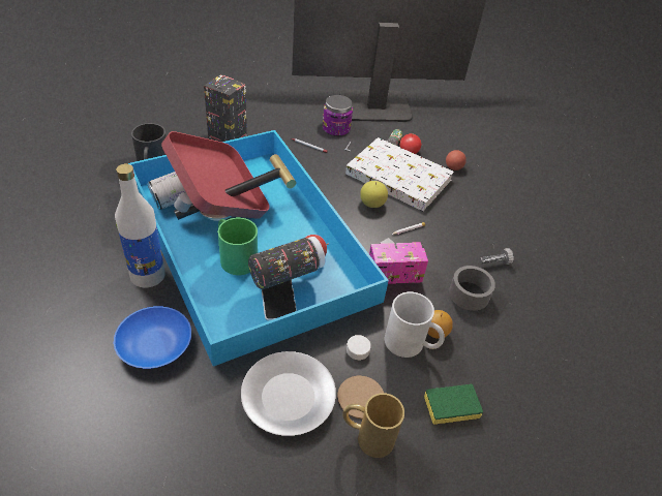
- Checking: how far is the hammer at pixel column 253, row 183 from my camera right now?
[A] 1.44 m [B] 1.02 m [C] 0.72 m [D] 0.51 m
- A
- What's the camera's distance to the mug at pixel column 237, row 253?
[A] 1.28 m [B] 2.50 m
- A
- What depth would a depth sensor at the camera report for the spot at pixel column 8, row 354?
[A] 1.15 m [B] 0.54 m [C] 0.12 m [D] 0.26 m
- A
